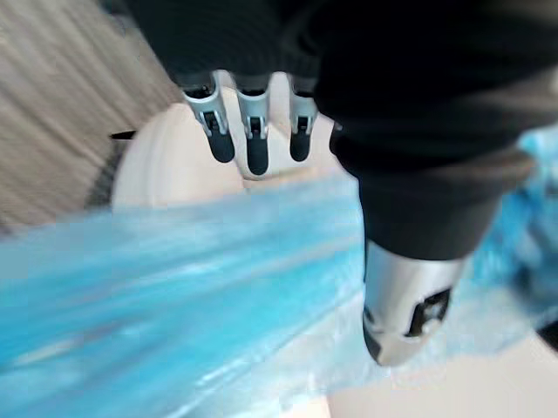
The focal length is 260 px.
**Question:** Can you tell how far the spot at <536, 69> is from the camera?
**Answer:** Looks like 4.3 cm.

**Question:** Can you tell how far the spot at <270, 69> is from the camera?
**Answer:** Looks like 8.3 cm.

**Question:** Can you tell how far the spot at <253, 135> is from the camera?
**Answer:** Looks like 16.6 cm.

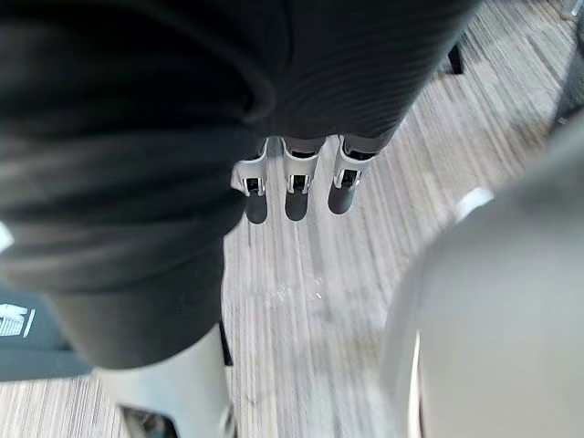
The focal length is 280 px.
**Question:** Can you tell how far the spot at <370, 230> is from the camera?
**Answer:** Looks like 63.1 cm.

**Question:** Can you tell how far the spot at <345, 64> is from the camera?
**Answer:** Looks like 5.9 cm.

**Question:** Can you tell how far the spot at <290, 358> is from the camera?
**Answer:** Looks like 61.0 cm.

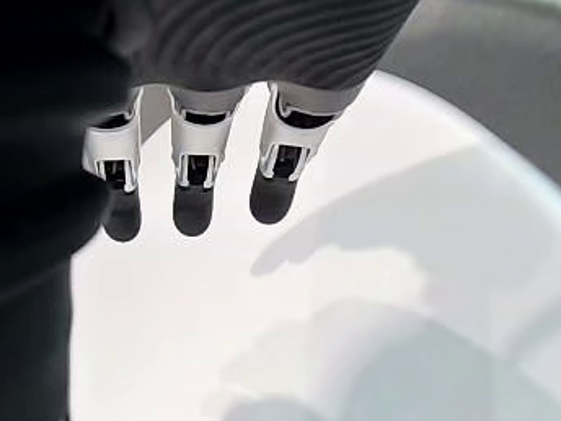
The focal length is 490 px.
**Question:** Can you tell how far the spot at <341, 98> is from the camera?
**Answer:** Looks like 10.6 cm.

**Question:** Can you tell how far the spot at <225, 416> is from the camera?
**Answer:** Looks like 25.4 cm.

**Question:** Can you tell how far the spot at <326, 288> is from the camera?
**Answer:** Looks like 24.6 cm.

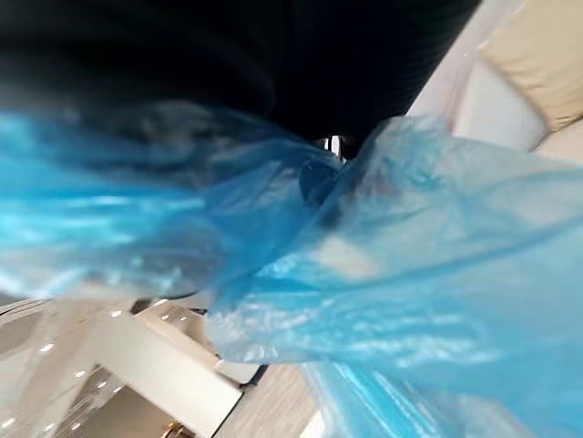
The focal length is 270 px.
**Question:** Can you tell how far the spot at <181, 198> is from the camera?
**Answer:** Looks like 9.6 cm.

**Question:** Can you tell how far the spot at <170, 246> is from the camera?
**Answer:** Looks like 9.7 cm.

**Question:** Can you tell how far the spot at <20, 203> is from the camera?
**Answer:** Looks like 8.8 cm.

